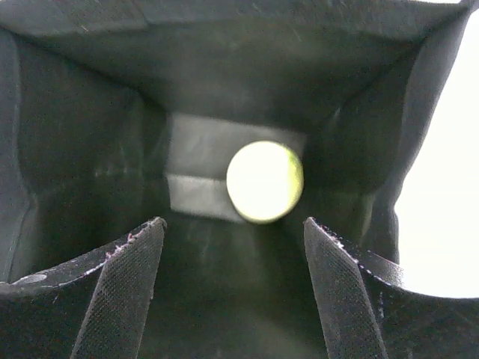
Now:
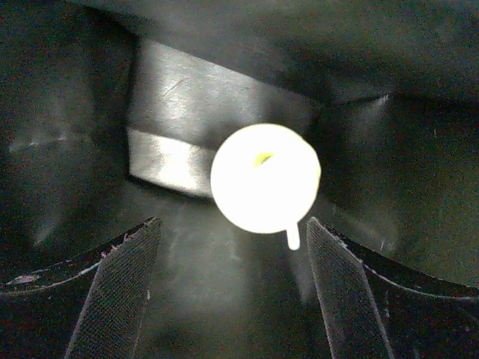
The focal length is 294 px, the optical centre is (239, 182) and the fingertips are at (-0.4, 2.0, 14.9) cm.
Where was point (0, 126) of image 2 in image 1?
[89, 160]
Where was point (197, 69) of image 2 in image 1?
[213, 127]
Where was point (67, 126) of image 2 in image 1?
[128, 162]
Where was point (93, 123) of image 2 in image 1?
[144, 164]
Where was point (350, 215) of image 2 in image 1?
[334, 190]
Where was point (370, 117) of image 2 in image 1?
[331, 127]
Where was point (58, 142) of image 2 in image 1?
[122, 172]
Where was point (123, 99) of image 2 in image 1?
[163, 153]
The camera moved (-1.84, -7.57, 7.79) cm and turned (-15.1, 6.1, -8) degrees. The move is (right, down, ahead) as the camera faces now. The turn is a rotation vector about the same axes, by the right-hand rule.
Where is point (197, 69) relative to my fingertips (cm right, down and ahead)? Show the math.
In image 1: (213, 127)
Lens distortion: small
Corrected for the turn = (213, 127) rotated by (15.1, -6.1, 8) degrees = (192, 33)
Parallax in y = 33 - 69 = -36 px
Pixels from centre = 33 - 182 = -149 px
Depth = (focal length × move down - pixels from centre × move ahead) / parallax = (294 × (-7.57) - (-149) × 7.79) / (-36) = (-2225.58 - (-1160.71)) / (-36) = -1064.87 / (-36) = 29.6 cm
Right of the camera = (x - centre x) × depth / focal length = (197 - 239) × 29.6 / 294 = -4.2 cm
Down from the camera = (y - centre y) × depth / focal length = (69 - 182) × 29.6 / 294 = -11.4 cm
From the fingertips = (right, down, depth) - fingertips = (-4.2, -11.4, 29.6) - (-0.4, 2.0, 14.9) = (-3.8, -13.4, 14.7) cm
Between the fingers? no
